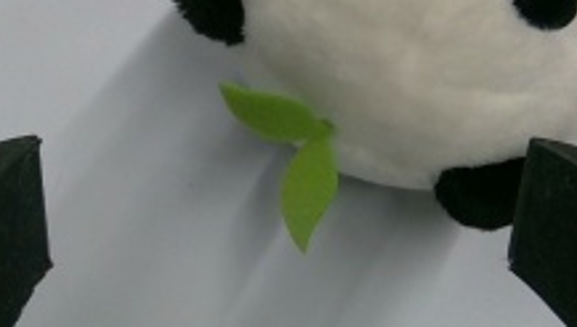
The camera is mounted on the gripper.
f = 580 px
(1) Find the depth of pixel 495,280. (Unit: cm)
Solution: The depth is 22 cm.
(2) What's the depth of the green leaf at 301,168 in this frame? (Unit: cm)
Solution: It's about 18 cm away.
(3) Estimate, in the real 3D scene, the distance from pixel 461,67 to the green leaf at 301,168. (Unit: cm)
Solution: roughly 5 cm
(4) distance from camera to pixel 461,67? (Unit: cm)
Solution: Its depth is about 15 cm.
(5) Say the depth of pixel 551,171. (Unit: cm)
Solution: I'd say 10 cm.
(6) is pixel 171,67 nearer to camera compared to pixel 3,192
Answer yes or no.
Solution: No.
(7) dist pixel 171,67 to pixel 551,171? (Unit: cm)
Solution: About 17 cm apart.
(8) Measure how far pixel 235,206 and pixel 6,243 are from each other. (Unit: cm)
Solution: Looks like 14 cm.
